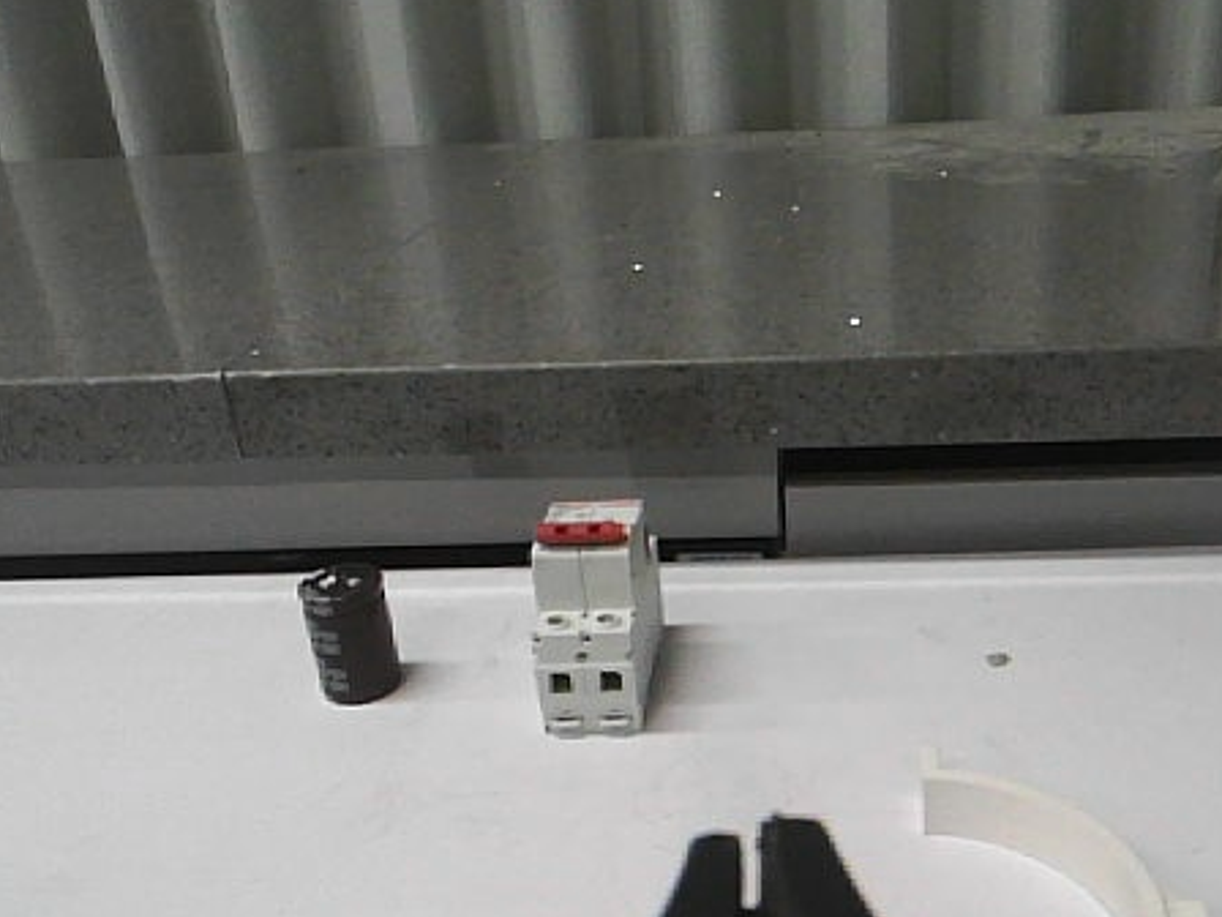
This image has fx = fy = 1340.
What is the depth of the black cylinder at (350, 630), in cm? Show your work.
Actual size ≈ 5.2 cm
Edges: (335, 565), (367, 701)
Apparent size = √((367 − 335)² + (701 − 565)²) = 140 px
Distance = focal length × actual size / apparent size = 1340 × 5.2 / 140 = 49.8 cm
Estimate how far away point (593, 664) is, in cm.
46.5
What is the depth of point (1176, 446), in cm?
57.9
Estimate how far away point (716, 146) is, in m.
0.991
